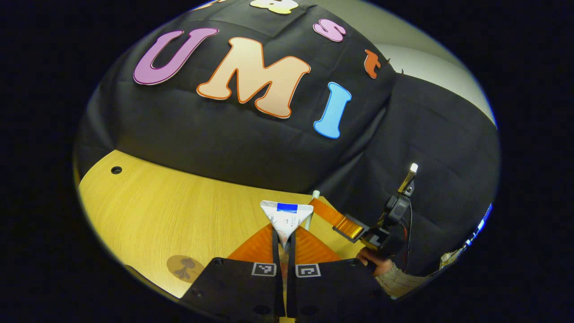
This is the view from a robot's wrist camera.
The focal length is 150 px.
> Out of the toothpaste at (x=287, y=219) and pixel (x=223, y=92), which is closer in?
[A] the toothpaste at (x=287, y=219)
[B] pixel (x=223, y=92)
A
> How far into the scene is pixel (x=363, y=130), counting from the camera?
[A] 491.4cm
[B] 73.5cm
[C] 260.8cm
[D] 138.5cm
B
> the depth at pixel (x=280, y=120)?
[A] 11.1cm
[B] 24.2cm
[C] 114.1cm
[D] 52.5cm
D
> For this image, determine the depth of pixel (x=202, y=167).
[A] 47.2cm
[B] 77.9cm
A
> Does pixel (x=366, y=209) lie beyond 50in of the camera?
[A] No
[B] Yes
A
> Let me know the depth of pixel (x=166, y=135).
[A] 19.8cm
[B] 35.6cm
B
